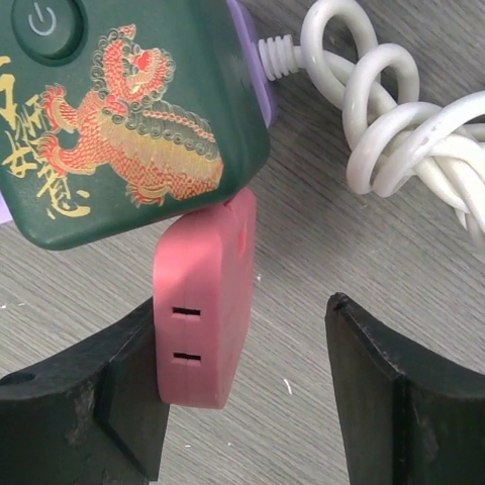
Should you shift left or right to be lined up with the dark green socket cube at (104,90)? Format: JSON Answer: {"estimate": "left"}
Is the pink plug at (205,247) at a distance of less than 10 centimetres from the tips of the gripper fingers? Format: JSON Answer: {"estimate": true}
